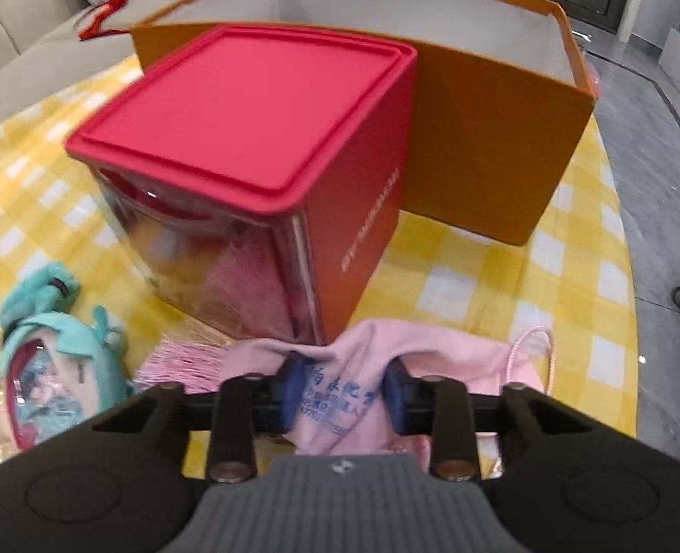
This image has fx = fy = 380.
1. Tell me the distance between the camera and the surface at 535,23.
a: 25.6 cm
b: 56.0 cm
a
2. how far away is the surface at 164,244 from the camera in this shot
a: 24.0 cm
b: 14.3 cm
b
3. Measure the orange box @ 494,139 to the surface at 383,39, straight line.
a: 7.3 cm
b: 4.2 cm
a
